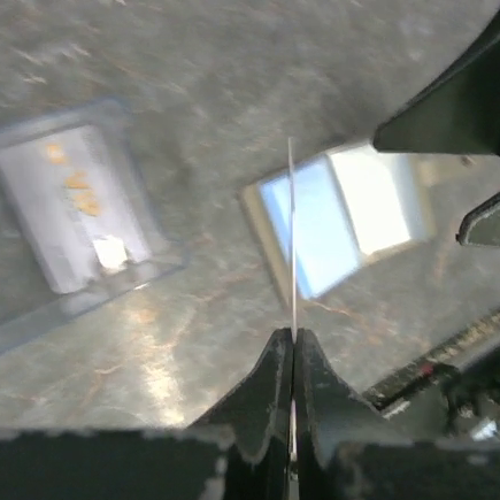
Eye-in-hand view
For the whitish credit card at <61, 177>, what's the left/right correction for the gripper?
13.5 centimeters to the left.
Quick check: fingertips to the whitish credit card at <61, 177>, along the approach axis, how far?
14.6 centimeters.
